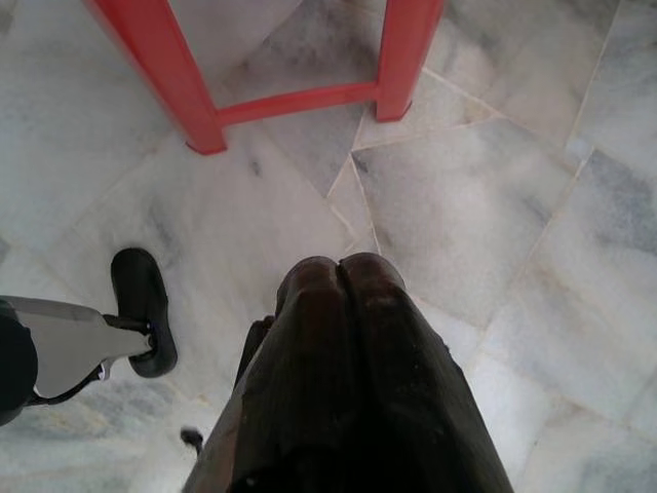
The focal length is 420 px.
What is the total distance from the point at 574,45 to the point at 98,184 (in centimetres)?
74.5

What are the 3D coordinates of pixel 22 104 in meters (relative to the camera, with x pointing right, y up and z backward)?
(-0.442, 0.198, -0.602)

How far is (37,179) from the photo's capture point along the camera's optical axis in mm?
609

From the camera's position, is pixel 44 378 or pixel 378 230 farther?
pixel 378 230

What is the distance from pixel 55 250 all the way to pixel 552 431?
816 mm

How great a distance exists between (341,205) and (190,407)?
0.387m

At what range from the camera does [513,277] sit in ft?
2.093

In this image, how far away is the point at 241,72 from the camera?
1.998 feet

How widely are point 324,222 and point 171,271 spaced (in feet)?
0.796

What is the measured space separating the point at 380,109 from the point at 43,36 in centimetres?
49.5

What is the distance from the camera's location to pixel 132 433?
2.084ft

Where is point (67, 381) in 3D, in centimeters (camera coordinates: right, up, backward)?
(-23.0, -12.6, -36.7)

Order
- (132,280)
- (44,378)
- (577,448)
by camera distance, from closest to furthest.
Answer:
(44,378) < (132,280) < (577,448)

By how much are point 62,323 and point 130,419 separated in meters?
0.347

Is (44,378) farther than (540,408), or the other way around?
(540,408)

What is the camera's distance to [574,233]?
0.638 meters

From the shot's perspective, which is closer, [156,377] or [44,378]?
[44,378]

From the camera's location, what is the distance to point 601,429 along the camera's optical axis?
654 mm

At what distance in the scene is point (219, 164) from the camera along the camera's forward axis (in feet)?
2.023

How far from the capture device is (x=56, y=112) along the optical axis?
0.603 metres

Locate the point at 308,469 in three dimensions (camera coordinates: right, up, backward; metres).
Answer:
(-0.003, -0.036, -0.064)

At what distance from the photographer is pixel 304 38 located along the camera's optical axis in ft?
1.999

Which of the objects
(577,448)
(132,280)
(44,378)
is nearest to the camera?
(44,378)
